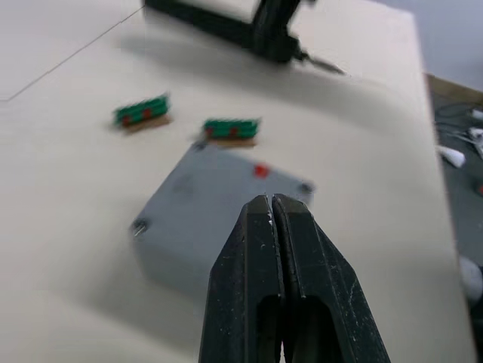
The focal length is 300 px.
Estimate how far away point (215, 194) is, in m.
0.15
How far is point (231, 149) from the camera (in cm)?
25.6
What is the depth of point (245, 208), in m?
0.08
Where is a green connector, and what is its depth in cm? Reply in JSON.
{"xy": [216, 128], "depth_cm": 25.1}
